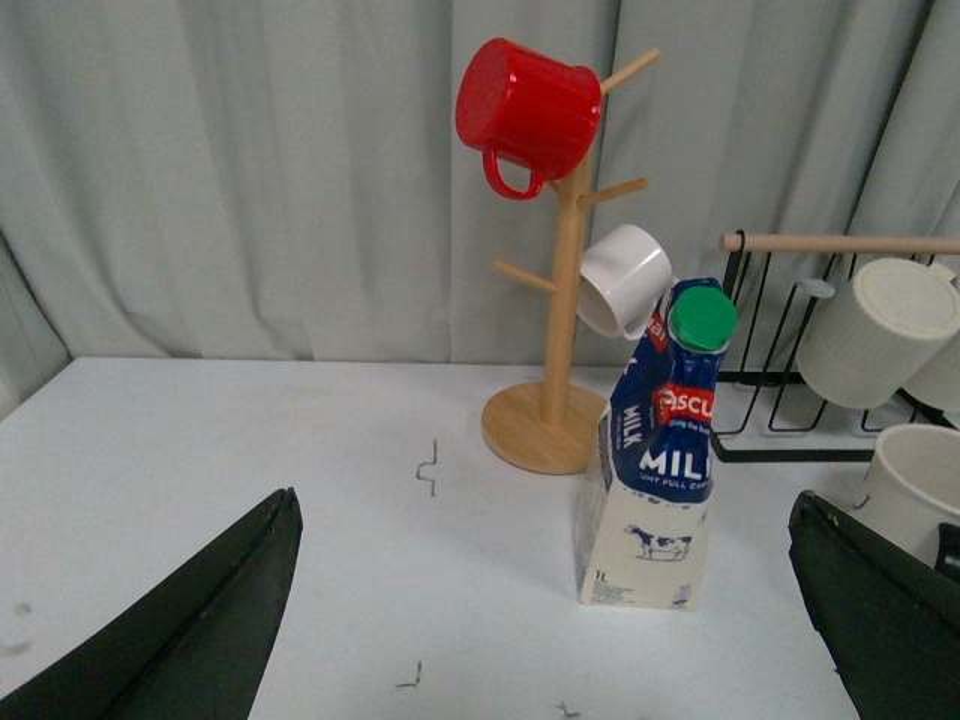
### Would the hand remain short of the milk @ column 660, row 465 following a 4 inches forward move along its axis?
yes

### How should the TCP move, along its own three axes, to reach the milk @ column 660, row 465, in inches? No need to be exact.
right 3 inches, down 5 inches and forward 6 inches

